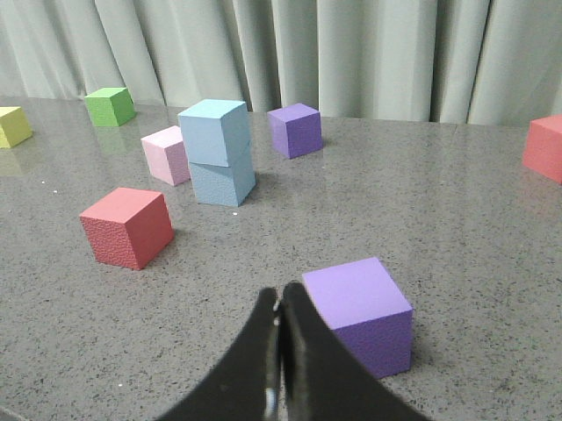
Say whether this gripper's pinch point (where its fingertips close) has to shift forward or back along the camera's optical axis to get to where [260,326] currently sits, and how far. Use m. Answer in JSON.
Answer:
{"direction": "back", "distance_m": 0.025}

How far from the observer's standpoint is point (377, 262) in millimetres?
332

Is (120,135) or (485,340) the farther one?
(120,135)

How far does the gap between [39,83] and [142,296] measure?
909mm

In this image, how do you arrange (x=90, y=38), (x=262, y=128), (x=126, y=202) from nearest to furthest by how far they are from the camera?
(x=126, y=202), (x=262, y=128), (x=90, y=38)

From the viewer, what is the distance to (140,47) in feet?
2.949

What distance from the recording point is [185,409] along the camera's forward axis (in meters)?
0.065

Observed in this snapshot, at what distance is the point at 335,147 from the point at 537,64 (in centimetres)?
32.0

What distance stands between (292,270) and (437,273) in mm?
136

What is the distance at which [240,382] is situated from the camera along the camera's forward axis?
7.2 cm

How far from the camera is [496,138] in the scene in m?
0.638

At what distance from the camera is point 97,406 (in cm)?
31.9

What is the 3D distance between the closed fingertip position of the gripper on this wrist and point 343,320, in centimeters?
18.0

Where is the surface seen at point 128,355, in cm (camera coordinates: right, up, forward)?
(-12.3, -12.8, 35.7)

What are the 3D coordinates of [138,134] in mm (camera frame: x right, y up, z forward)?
(-262, 123, 812)

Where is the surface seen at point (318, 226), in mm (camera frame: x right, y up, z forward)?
(45, -30, 489)

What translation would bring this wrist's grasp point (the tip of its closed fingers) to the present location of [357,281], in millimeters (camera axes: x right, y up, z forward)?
(55, -28, 199)

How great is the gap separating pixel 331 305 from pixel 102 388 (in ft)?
0.617

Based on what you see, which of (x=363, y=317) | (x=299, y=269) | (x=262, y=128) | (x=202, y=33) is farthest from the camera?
(x=202, y=33)

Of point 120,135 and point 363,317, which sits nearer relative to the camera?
point 363,317

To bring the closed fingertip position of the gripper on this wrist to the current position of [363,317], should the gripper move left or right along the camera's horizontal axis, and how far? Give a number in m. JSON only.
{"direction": "right", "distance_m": 0.053}

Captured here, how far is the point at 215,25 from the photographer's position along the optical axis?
0.809 metres

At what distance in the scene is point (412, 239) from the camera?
452 millimetres

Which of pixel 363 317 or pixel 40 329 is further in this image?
pixel 40 329

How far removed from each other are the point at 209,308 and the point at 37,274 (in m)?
0.209

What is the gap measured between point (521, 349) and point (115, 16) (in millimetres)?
886

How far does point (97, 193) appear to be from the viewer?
0.618m
